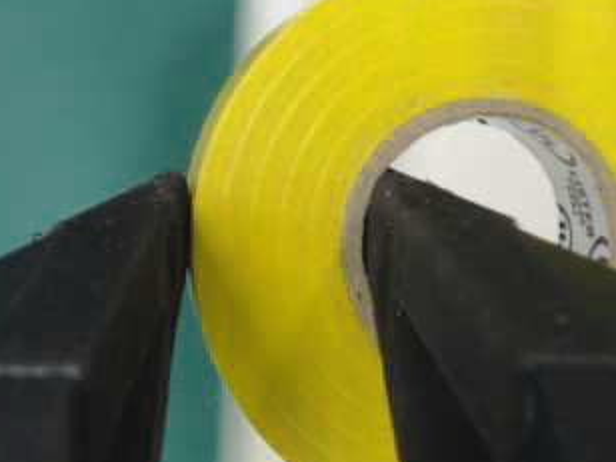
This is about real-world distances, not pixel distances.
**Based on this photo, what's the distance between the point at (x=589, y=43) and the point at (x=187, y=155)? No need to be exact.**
4 in

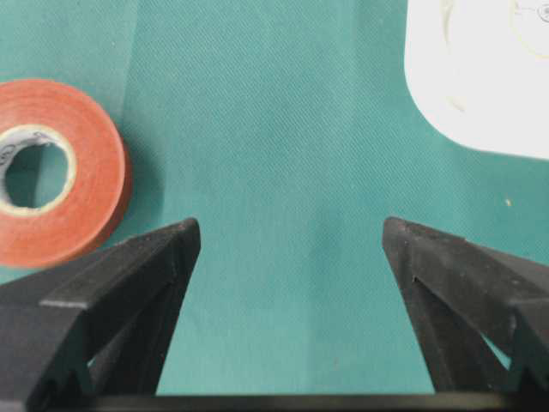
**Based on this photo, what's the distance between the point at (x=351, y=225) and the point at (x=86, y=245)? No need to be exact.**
4 in

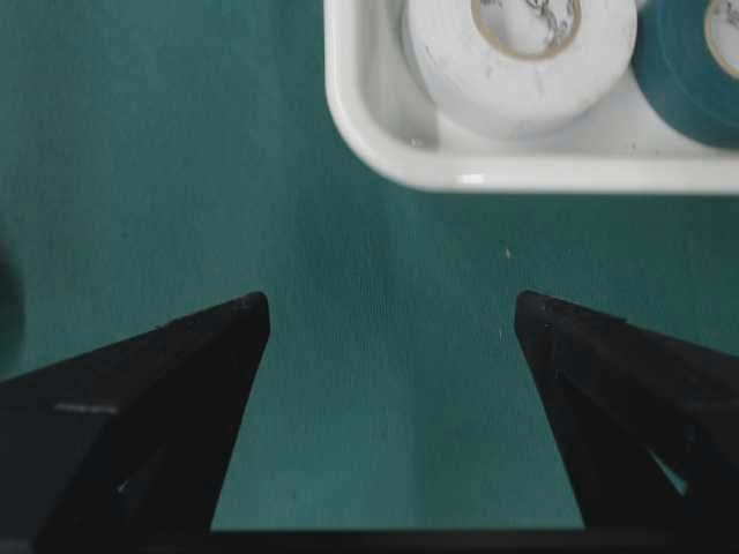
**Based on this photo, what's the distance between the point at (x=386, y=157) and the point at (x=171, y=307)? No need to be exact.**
3 in

